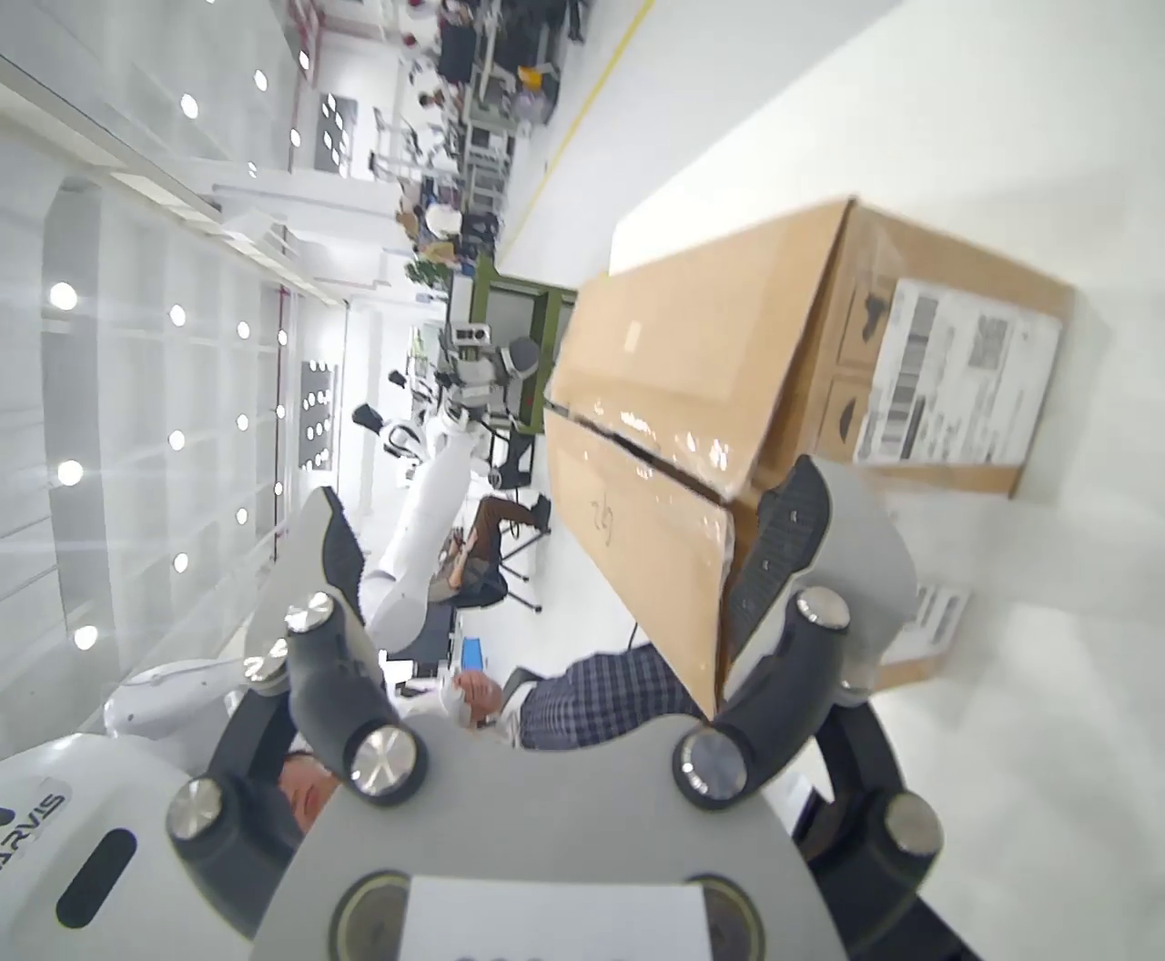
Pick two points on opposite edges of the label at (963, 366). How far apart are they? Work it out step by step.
Physical span ≈ 7.5 cm
Opposite edges: (940, 465), (981, 296)
Apparent span = √((981 − 940)² + (465 − 296)²) = 174 px
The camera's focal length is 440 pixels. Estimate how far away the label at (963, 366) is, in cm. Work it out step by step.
Depth = focal length × physical span ÷ apparent span = 440 × 7.5 ÷ 174 = 19.0 cm
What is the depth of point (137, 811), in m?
0.287
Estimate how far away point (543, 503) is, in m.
3.124
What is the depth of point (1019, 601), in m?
0.213
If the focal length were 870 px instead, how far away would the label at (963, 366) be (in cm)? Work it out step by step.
Depth = focal length × physical span ÷ apparent span = 870 × 7.5 ÷ 174 = 37.5 cm
